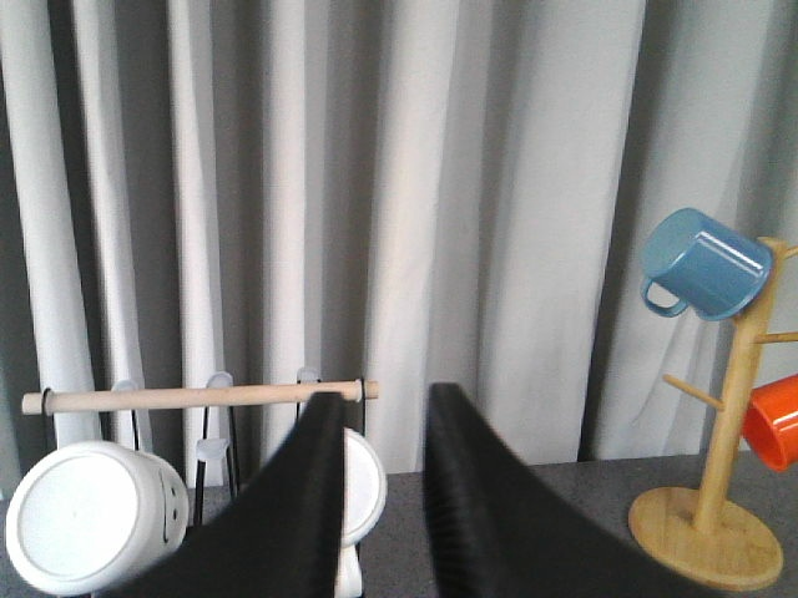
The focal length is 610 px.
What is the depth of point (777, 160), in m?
0.64
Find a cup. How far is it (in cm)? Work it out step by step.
Location: (713, 268)
Edge pixels: (644, 245), (751, 300)
Span in pixels = sqrt((751 - 644)^2 + (300 - 245)^2) = 120 px
Physical span ≈ 9.7 cm
Distance from the camera = focal length * physical span / span in pixels = 610 * 9.7 / 120 = 49.3 cm
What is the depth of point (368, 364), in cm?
61.0
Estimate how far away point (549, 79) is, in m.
0.57
